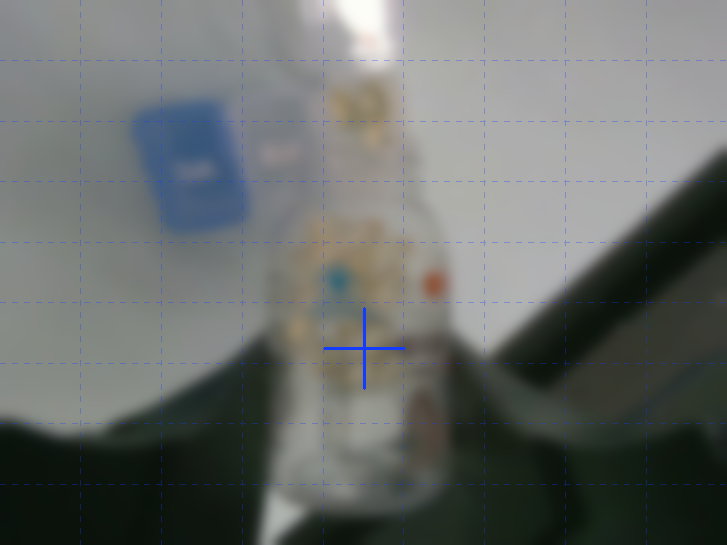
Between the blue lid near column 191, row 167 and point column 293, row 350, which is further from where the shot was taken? the blue lid near column 191, row 167
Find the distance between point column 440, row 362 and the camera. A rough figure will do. 11 cm
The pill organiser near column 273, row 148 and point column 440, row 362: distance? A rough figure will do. 9 cm
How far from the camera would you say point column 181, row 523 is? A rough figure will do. 7 cm
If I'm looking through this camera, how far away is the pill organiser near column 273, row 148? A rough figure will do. 14 cm
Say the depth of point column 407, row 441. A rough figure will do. 11 cm
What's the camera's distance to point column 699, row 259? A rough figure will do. 22 cm
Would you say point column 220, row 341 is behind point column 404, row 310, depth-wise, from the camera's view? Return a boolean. true
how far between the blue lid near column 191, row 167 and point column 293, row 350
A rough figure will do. 7 cm
